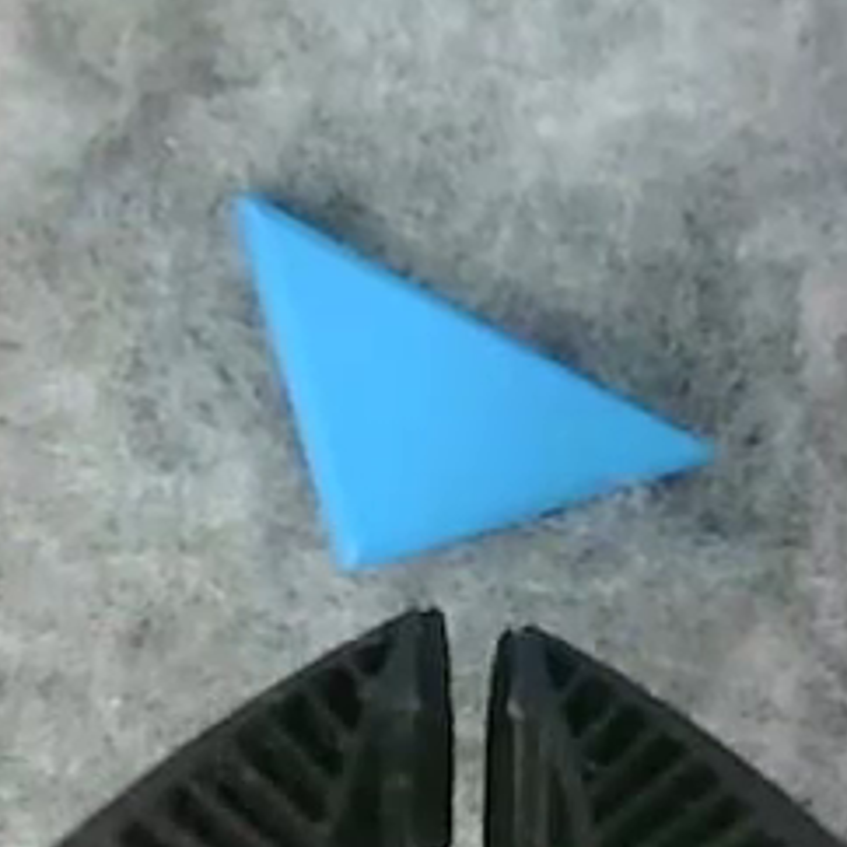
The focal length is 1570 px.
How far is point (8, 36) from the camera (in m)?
0.14
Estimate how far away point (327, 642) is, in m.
0.15
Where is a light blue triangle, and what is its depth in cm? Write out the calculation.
Position in the image: (432, 428)
Endpoints: (342, 565), (477, 320)
Apparent size = √((477 − 342)² + (565 − 320)²) = 280 px
Real size ≈ 2.4 cm
Depth = focal length × real size / apparent size = 1570 × 2.4 / 280 = 13.5 cm
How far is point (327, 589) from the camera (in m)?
0.15
